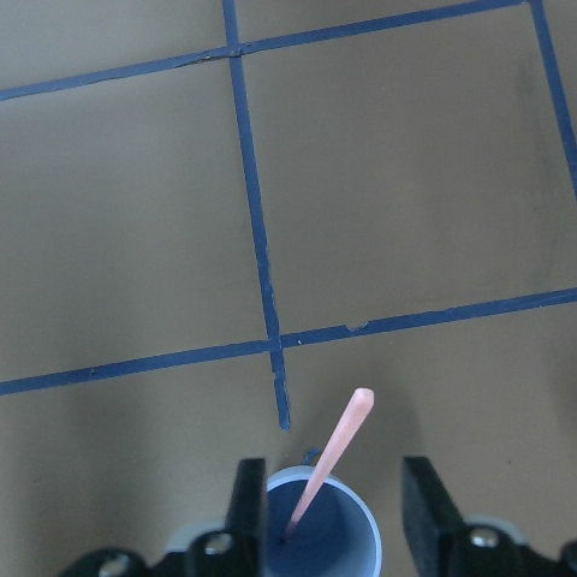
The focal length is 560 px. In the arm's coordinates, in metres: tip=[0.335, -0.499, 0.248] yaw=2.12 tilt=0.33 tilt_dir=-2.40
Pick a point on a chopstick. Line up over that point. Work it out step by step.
Chopstick: at (333, 456)
Spot straight below the gripper: (334, 460)
Gap right in the picture ≈ 0.000 m
Gap up in the picture ≈ 0.001 m
Picture right, in the arm's axes = (cos(yaw), sin(yaw)) = (cos(2.12), sin(2.12)) = (-0.522, 0.853)
Picture up, in the arm's axes = (-sin(yaw), cos(yaw)) = (-0.853, -0.522)
Move = gap right · picture right + gap up · picture up = 0.000 · (-0.522, 0.853) + 0.001 · (-0.853, -0.522) = (-0.001, -0.001) m
Target = tip + move = (0.335, -0.499) + (-0.001, -0.001) = (0.334, -0.500) m
Length of the move = √((-0.001)² + (-0.001)²) = 0.001 m
Lined up before moving (within 0.02 m)? 0.001 < 0.02, so yes
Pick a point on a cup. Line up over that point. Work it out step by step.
Cup: at (320, 541)
Spot straight below the gripper: (334, 460)
Gap right in the picture ≈ -0.012 m
Gap up in the picture ≈ -0.066 m
Picture right, in the arm's axes = (cos(yaw), sin(yaw)) = (cos(2.12), sin(2.12)) = (-0.522, 0.853)
Picture up, in the arm's axes = (-sin(yaw), cos(yaw)) = (-0.853, -0.522)
Move = gap right · picture right + gap up · picture up = -0.012 · (-0.522, 0.853) + (-0.066) · (-0.853, -0.522) = (0.063, 0.024) m
Target = tip + move = (0.335, -0.499) + (0.063, 0.024) = (0.398, -0.475) m
Length of the move = √(0.063² + 0.024²) = 0.067 m
Lined up before moving (within 0.02 m)? 0.067 ≥ 0.02, so no
